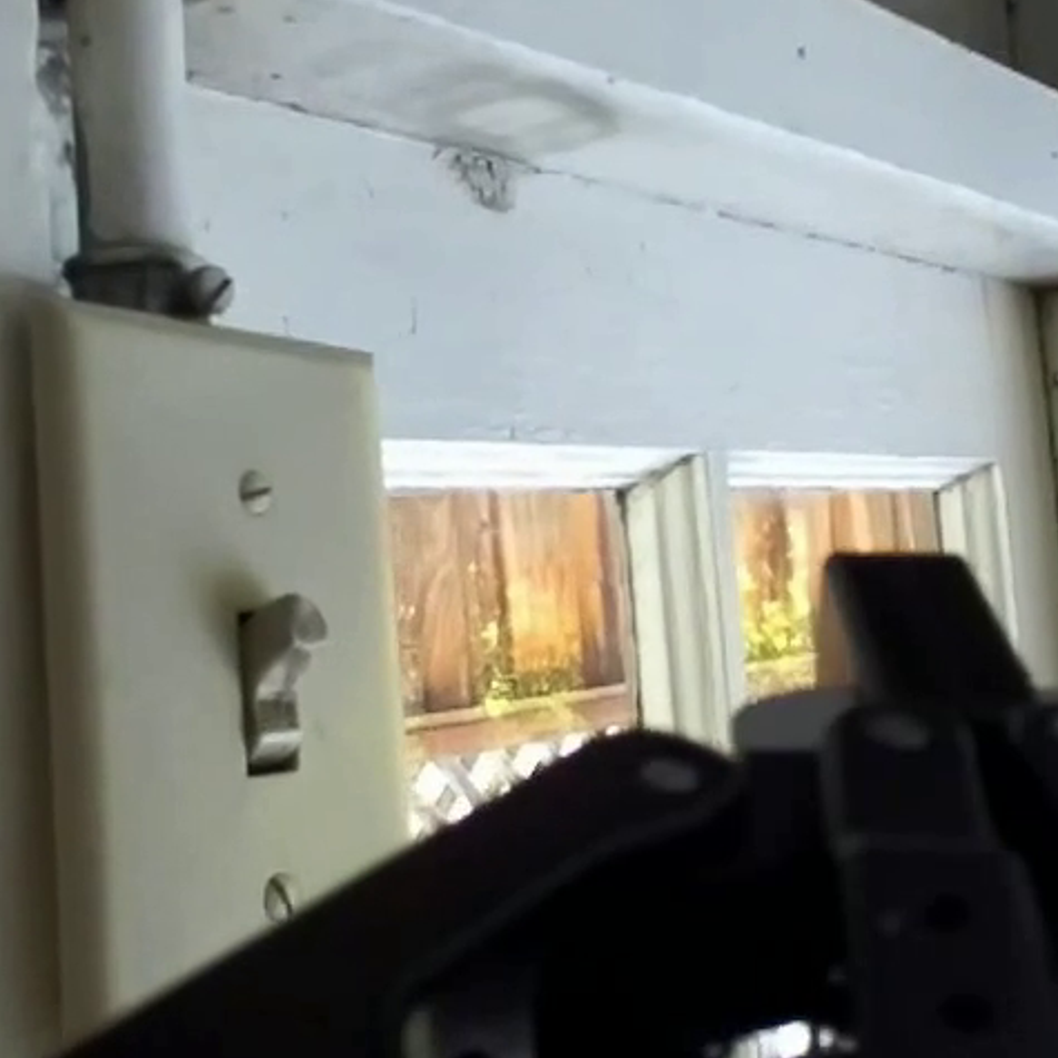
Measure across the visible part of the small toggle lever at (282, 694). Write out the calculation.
Physical size ≈ 2.7 cm
Opposite edges: (282, 595), (282, 771)
Apparent size = 771 − 595 = 176 px
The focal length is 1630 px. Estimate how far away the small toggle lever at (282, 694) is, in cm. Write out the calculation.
Distance from the camera = focal length × physical size / apparent size = 1630 × 2.7 / 176 = 25.0 cm
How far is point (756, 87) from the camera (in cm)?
37.7
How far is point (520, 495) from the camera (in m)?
0.41
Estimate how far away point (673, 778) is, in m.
0.12
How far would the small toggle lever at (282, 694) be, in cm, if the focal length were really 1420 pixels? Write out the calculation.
Distance from the camera = focal length × physical size / apparent size = 1420 × 2.7 / 176 = 21.8 cm
